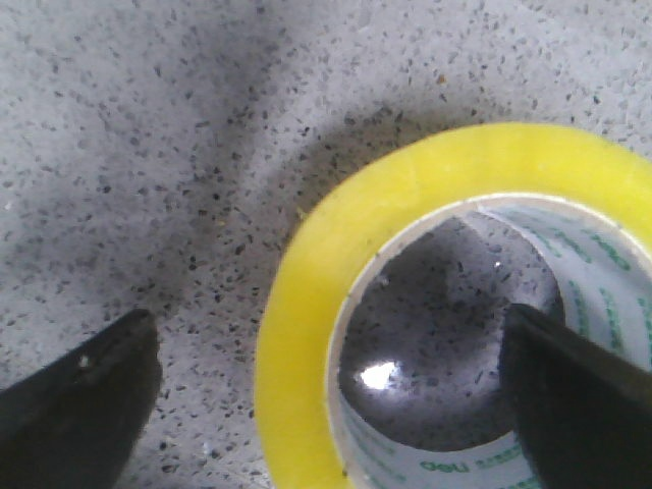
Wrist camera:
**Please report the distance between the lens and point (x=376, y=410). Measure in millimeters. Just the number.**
152

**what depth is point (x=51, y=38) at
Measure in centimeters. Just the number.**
14.1

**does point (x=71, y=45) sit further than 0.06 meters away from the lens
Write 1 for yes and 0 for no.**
1

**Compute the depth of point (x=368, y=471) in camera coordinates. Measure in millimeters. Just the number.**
114

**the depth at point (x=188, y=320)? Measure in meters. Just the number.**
0.147

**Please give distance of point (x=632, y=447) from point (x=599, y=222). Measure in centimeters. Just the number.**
5.0

